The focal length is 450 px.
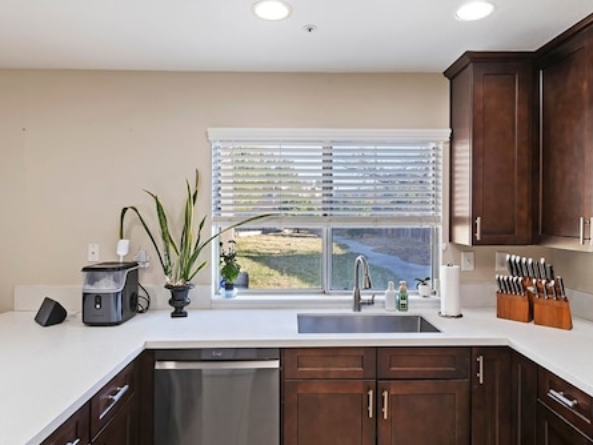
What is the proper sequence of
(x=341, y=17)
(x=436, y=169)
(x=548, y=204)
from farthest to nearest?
(x=436, y=169) > (x=548, y=204) > (x=341, y=17)

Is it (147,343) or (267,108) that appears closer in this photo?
(147,343)

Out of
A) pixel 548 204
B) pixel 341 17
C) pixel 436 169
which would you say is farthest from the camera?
pixel 436 169

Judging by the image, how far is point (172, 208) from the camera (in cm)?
282

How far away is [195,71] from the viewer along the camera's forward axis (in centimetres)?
282

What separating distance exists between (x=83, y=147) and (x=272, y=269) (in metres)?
1.39

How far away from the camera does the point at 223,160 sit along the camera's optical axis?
285 centimetres

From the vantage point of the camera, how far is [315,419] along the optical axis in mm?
2145

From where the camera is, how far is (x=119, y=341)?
2.07m

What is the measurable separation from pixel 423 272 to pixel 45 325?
2.23 metres

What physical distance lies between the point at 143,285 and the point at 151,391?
82 centimetres

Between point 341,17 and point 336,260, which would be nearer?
point 341,17

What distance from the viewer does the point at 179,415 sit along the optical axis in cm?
211

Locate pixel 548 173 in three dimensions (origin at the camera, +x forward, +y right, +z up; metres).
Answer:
(2.45, 1.35, 0.26)

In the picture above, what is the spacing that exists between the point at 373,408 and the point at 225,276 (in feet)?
3.84

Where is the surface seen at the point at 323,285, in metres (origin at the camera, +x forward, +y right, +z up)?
(2.94, 0.17, -0.41)

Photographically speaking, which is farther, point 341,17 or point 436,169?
point 436,169

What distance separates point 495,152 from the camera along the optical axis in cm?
255

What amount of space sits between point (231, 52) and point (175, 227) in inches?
42.5

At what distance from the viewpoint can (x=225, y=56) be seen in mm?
2563

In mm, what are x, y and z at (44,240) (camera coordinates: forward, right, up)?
(2788, -1549, -113)

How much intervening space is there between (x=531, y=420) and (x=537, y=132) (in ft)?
4.95

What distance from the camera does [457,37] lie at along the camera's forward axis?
231 cm
